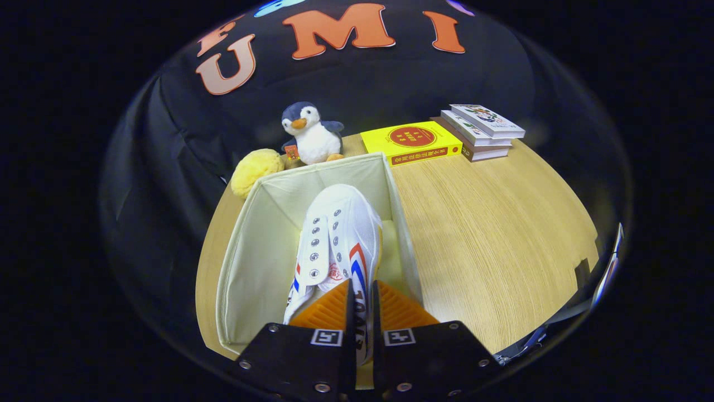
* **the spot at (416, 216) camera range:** 34.5 cm.
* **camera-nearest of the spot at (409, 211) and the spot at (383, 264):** The spot at (383, 264).
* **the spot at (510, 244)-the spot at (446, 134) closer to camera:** The spot at (510, 244).
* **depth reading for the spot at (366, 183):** 26.2 cm.
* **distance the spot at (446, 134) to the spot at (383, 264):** 46.1 cm.
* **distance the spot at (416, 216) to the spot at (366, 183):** 14.1 cm.
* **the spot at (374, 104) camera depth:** 58.4 cm.
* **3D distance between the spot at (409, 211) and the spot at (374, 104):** 51.3 cm.
